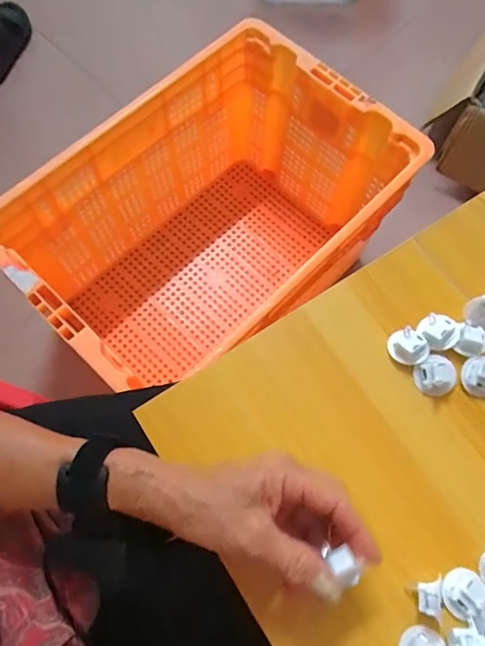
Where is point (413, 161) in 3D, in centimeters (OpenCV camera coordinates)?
(25.2, -23.8, 72.0)

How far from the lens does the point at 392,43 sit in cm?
128.1

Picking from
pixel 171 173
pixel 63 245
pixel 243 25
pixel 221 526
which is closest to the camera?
pixel 221 526

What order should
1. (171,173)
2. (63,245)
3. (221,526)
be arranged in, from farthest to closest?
(171,173)
(63,245)
(221,526)

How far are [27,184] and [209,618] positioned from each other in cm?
60.8

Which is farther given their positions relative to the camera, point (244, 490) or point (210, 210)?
point (210, 210)

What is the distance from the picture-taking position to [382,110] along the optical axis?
747 millimetres

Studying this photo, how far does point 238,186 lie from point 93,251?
1.165 feet

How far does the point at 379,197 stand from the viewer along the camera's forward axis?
2.290 feet

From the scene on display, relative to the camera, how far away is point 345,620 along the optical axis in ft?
1.132

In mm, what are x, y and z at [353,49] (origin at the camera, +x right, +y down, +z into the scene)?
(293, -724, 1294)

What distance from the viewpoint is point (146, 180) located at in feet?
3.071

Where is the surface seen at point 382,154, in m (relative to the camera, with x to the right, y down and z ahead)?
(0.225, -0.270, 0.781)

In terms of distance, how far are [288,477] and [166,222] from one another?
2.685 ft

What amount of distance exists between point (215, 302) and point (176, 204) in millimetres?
249

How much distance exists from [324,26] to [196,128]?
2.026 ft

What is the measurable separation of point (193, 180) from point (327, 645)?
0.880 metres

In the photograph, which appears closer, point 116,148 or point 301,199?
point 116,148

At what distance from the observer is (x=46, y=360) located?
1066mm

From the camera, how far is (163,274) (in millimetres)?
1005

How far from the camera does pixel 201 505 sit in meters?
0.288

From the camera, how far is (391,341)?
0.405 metres
